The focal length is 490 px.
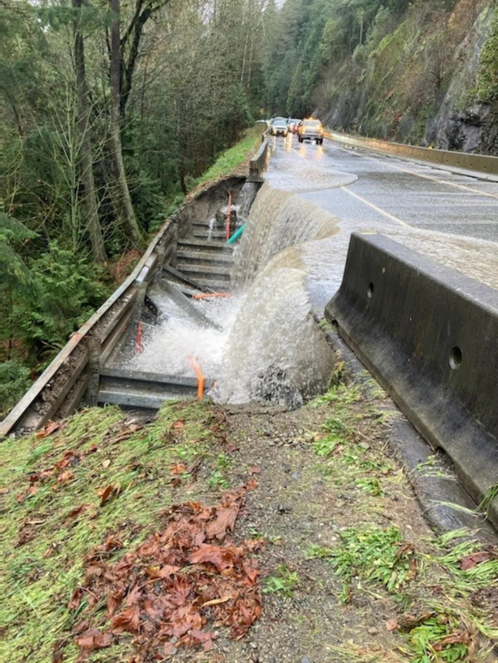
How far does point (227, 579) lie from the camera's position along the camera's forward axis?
2.11m

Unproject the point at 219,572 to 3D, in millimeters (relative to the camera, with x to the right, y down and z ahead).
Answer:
(-128, 1051, 2152)

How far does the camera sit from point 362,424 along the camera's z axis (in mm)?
3178

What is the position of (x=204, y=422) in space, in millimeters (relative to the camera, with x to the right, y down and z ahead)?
(-329, 672, 3619)

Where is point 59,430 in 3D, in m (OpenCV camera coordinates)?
(-1.79, 0.94, 4.65)

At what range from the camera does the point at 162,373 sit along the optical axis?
8.66 m

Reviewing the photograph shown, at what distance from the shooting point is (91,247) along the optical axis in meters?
17.4

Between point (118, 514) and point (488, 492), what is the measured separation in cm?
194

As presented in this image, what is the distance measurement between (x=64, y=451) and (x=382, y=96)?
47742 millimetres

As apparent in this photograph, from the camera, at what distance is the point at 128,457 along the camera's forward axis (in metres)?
3.46

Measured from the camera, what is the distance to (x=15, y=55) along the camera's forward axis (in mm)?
15164

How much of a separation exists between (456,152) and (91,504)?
2360cm

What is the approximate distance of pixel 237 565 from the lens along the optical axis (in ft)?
7.11

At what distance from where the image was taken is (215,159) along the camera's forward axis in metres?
32.7

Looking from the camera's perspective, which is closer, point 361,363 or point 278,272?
point 361,363

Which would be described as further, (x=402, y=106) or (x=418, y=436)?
(x=402, y=106)

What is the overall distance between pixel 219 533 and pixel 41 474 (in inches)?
82.3

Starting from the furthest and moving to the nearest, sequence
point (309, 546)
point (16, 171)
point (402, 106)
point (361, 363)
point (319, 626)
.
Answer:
point (402, 106) → point (16, 171) → point (361, 363) → point (309, 546) → point (319, 626)

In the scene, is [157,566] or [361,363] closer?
[157,566]

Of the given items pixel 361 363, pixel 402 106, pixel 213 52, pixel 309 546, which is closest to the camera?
pixel 309 546

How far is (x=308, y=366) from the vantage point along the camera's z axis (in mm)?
4547

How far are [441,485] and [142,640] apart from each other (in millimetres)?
1565

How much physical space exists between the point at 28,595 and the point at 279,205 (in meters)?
10.1
